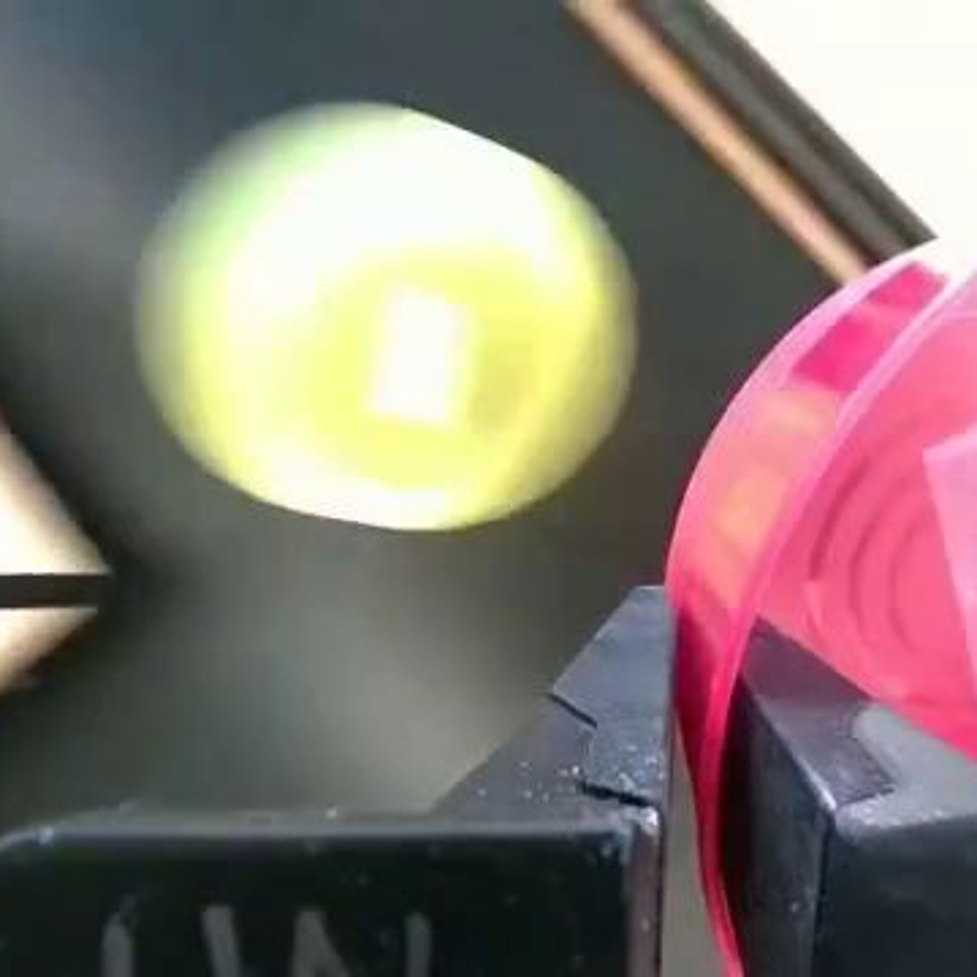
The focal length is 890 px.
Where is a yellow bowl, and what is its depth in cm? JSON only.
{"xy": [386, 340], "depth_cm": 28.7}
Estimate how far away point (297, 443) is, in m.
0.284
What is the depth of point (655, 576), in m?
0.279
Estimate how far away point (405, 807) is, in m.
0.269
